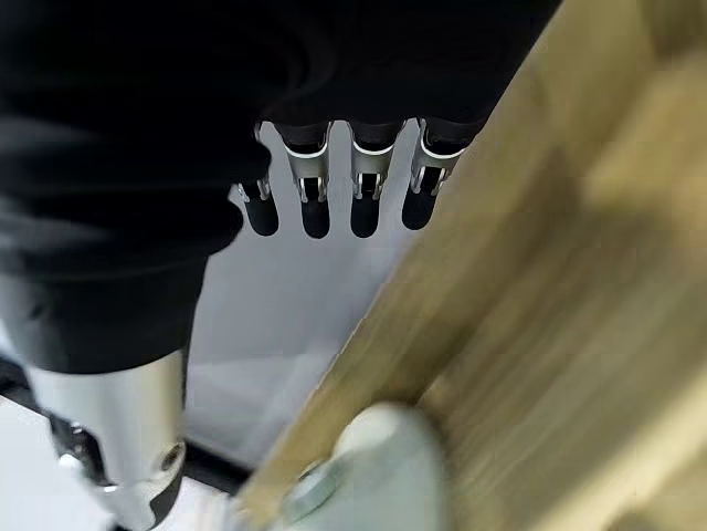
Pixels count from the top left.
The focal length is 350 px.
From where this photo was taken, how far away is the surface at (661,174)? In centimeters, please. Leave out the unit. 14.6
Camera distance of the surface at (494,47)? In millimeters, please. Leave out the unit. 62
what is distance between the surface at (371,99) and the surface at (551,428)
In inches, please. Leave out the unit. 6.6
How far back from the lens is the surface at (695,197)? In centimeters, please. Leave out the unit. 13.7
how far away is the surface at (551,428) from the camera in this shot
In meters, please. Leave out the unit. 0.162
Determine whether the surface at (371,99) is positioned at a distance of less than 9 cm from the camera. yes
